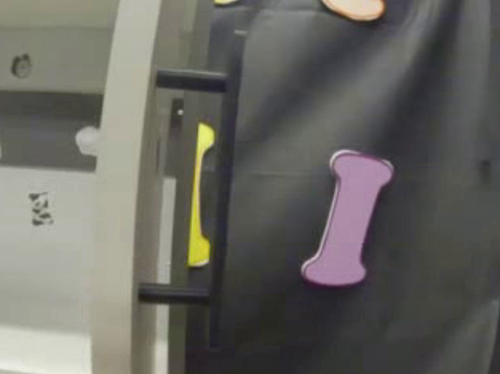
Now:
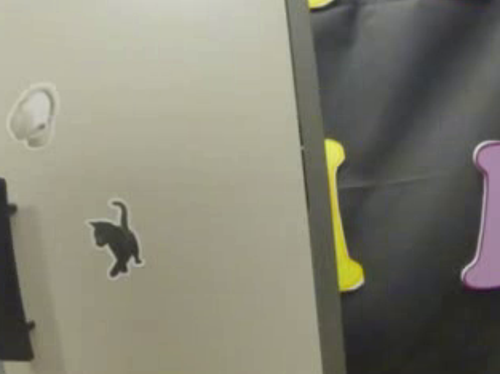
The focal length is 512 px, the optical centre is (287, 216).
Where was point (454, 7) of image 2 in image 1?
[345, 26]
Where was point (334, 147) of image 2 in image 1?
[206, 132]
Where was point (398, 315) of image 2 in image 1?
[236, 297]
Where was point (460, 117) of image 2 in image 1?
[326, 125]
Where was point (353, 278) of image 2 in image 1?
[201, 256]
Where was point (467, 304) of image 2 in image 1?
[303, 296]
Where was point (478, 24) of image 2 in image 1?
[362, 46]
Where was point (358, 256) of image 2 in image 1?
[209, 236]
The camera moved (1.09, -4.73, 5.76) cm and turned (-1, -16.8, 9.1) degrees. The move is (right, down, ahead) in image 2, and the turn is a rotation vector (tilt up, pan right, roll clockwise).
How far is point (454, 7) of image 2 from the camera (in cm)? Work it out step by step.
Same point in image 1: (345, 26)
Lens distortion: too large to triangulate
Estimated depth ≈ 82.1 cm
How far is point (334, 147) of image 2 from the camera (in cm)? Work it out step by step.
Same point in image 1: (206, 132)
Lens distortion: too large to triangulate
Estimated depth ≈ 84.4 cm
